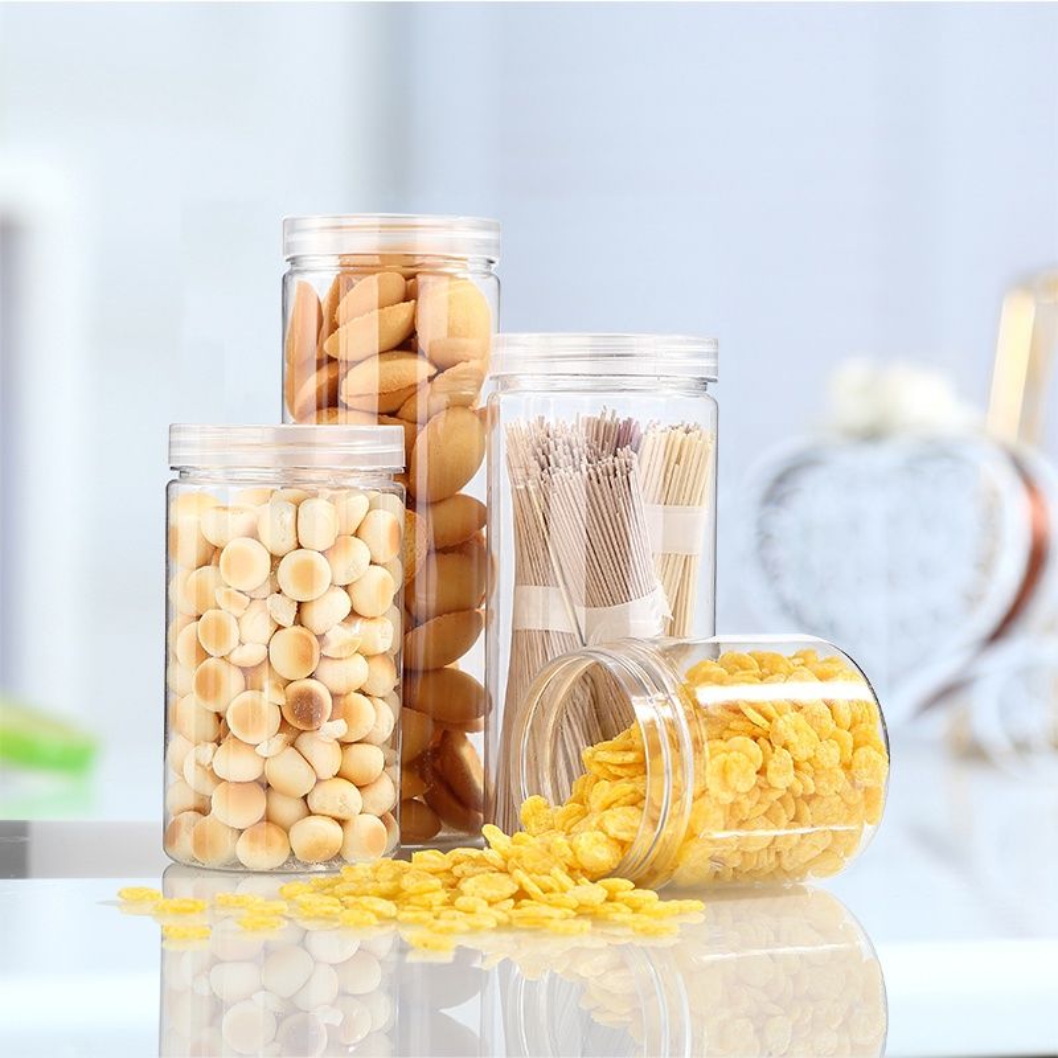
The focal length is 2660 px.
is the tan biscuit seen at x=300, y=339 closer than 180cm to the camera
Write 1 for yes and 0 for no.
1
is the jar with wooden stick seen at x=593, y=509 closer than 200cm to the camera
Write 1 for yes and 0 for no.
1
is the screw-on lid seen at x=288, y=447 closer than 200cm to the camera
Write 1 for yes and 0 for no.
1
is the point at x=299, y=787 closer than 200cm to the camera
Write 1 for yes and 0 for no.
1
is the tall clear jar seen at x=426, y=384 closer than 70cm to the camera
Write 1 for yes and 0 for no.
0
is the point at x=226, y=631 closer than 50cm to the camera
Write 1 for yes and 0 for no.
0
